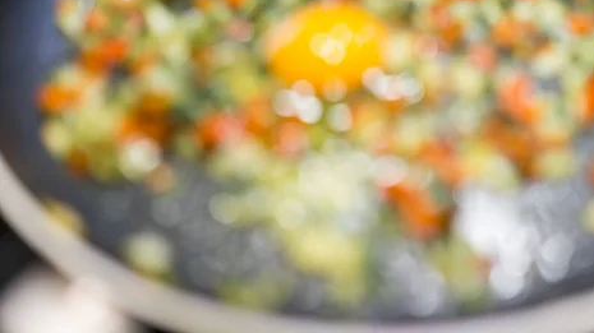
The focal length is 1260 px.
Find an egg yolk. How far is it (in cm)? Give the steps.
Location: (326, 45)
Edge pixels: (266, 54), (385, 36)
Apparent span = sqrt((385 - 266)^2 + (54 - 36)^2) = 120 px
Physical span ≈ 3.6 cm
Depth = focal length * physical span / apparent span = 1260 * 3.6 / 120 = 37.8 cm
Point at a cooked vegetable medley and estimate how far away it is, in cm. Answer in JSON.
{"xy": [349, 77], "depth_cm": 37.0}
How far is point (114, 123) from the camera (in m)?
0.36
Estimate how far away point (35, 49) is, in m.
0.37
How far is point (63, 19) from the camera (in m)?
0.38
